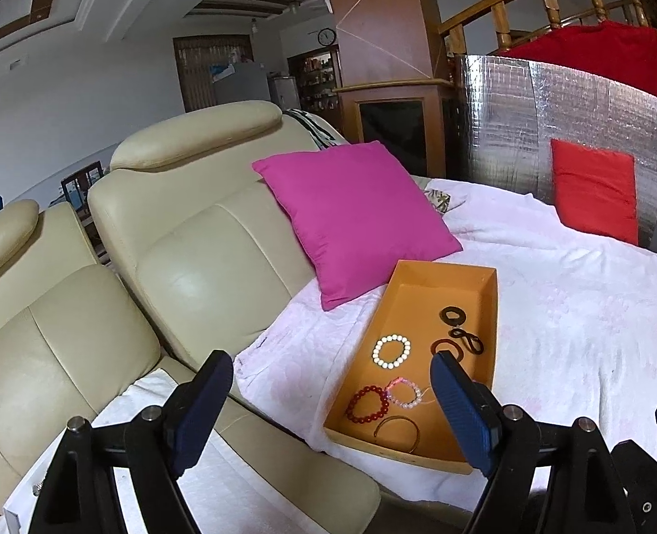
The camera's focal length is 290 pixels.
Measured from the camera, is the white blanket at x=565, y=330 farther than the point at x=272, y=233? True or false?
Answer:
False
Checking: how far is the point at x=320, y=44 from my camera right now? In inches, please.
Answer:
158.6 inches
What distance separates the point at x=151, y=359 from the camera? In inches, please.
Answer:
20.9 inches
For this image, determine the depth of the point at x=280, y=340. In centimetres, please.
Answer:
53.4 centimetres
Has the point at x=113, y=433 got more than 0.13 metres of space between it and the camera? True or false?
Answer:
False
